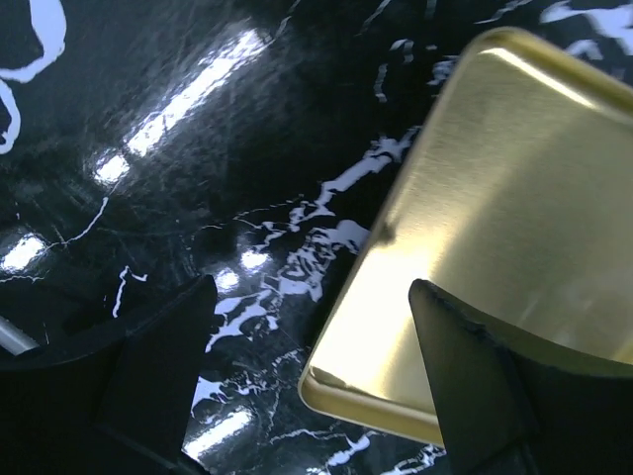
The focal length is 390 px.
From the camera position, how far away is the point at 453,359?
0.104m

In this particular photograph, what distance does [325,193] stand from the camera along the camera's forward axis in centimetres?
16.1

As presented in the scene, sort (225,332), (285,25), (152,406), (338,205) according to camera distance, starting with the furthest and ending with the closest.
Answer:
(225,332) → (338,205) → (285,25) → (152,406)

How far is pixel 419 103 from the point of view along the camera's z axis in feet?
0.489

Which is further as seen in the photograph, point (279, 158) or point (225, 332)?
point (225, 332)

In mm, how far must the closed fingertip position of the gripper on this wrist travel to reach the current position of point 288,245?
28

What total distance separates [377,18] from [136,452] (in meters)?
0.151

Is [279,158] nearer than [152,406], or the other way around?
[152,406]

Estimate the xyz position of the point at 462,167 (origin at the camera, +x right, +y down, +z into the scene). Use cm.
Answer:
(6.0, -3.0, 15.9)

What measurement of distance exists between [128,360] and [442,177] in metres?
0.132

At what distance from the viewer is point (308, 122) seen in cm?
15.0

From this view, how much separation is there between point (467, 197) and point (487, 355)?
94 mm

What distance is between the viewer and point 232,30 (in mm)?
137

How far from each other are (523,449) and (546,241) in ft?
0.416

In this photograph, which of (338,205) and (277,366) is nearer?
(338,205)

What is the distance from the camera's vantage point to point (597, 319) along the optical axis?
18.9 cm

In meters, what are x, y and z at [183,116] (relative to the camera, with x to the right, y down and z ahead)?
(-0.052, -0.048, 0.147)

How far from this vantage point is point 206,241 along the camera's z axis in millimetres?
166

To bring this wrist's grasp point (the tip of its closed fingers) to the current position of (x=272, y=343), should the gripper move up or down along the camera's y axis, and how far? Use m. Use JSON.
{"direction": "down", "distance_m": 0.031}

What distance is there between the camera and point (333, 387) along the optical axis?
19.3cm

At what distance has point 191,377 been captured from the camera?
0.398 ft

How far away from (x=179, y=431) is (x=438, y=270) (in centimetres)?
12.3

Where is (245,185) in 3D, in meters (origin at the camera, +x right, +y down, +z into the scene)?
(-0.030, -0.023, 0.158)

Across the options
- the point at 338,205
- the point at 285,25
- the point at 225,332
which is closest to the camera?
the point at 285,25

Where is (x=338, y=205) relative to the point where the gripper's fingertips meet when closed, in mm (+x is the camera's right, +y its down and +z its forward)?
(11, -34, 14)

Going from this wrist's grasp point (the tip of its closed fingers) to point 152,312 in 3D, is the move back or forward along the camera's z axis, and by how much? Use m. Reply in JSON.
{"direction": "back", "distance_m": 0.046}

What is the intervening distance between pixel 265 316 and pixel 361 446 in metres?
0.101
